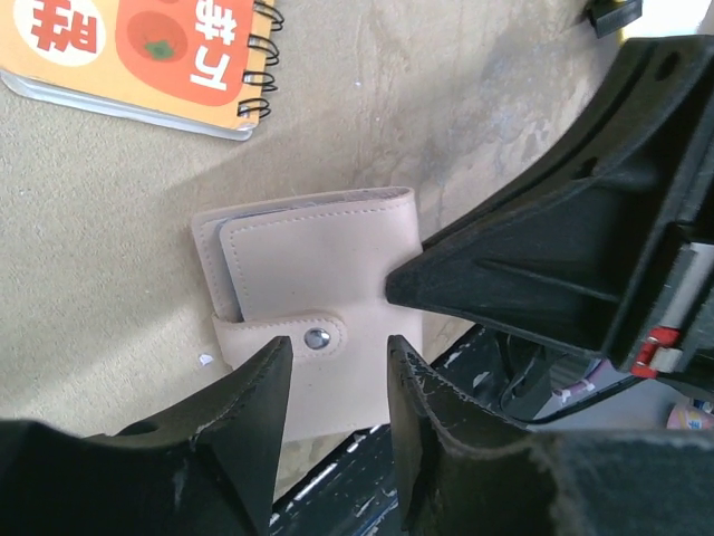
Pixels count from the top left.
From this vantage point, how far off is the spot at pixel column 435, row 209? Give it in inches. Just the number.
10.1
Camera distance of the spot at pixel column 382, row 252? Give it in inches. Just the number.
6.3
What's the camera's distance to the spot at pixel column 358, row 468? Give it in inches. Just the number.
10.3
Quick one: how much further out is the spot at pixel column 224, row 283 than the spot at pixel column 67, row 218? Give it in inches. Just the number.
1.0
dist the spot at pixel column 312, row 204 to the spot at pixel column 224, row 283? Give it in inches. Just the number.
2.0
